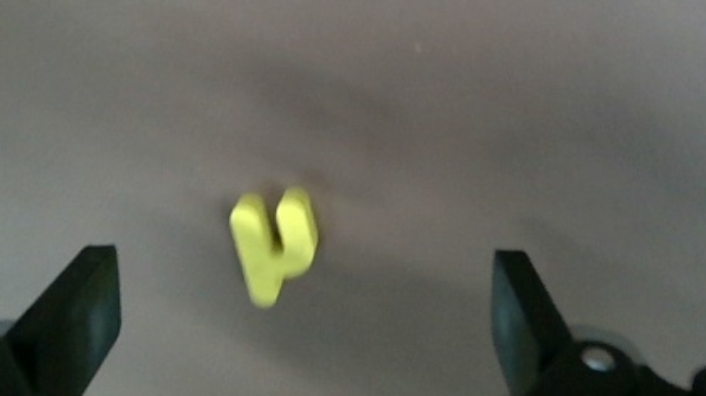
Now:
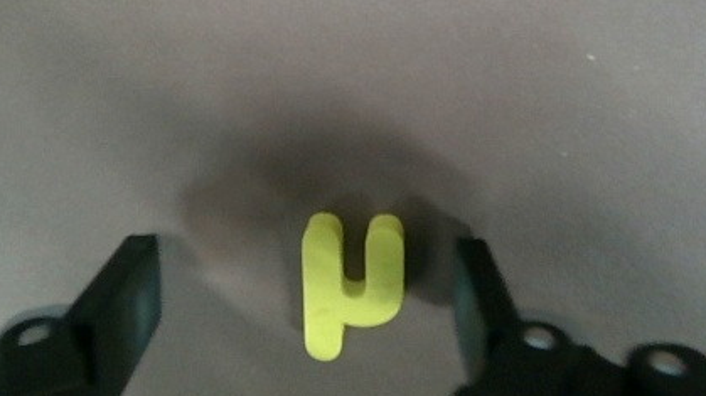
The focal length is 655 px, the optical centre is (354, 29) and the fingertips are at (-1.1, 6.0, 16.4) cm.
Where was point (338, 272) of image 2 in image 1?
[265, 238]
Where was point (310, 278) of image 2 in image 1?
[244, 244]
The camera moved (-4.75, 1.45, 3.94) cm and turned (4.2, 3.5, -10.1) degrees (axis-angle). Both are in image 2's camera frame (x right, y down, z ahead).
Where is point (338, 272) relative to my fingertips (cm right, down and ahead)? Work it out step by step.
Match in image 1: (265, 238)
Lens distortion: small
Without the rotation = (265, 238) rotated by (-4.2, -3.5, 10.1) degrees = (180, 272)
Parallax in x = 180 - 338 = -158 px
Pixels from centre = 180 - 354 = -174 px
Depth = (focal length · move right - pixels from centre · move ahead) / parallax = (655 · (-4.75) - (-174) · 3.94) / (-158) = (-3111.25 - (-685.56)) / (-158) = -2425.69 / (-158) = 15.4 cm
Right of the camera = (x - centre x) · depth / focal length = (338 - 354) · 15.4 / 655 = -0.4 cm
Down from the camera = (y - centre y) · depth / focal length = (272 - 29) · 15.4 / 655 = 5.7 cm
From the fingertips = (right, down, depth) - fingertips = (-0.4, 5.7, 15.4) - (-1.1, 6.0, 16.4) = (0.7, -0.3, -1.0) cm
Between the fingers? yes
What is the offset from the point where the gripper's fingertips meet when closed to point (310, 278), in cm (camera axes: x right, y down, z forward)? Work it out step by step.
Match in image 1: (244, 244)
Lens distortion: small
Without the rotation = (244, 244) rotated by (-4.2, -3.5, 10.1) degrees = (157, 274)
Parallax in x = 157 - 310 = -153 px
Pixels from centre = 157 - 354 = -197 px
Depth = (focal length · move right - pixels from centre · move ahead) / parallax = (655 · (-4.75) - (-197) · 3.94) / (-153) = (-3111.25 - (-776.18)) / (-153) = -2335.07 / (-153) = 15.3 cm
Right of the camera = (x - centre x) · depth / focal length = (310 - 354) · 15.3 / 655 = -1.0 cm
Down from the camera = (y - centre y) · depth / focal length = (278 - 29) · 15.3 / 655 = 5.8 cm
From the fingertips = (right, down, depth) - fingertips = (-1.0, 5.8, 15.3) - (-1.1, 6.0, 16.4) = (0.1, -0.2, -1.1) cm
Between the fingers? yes
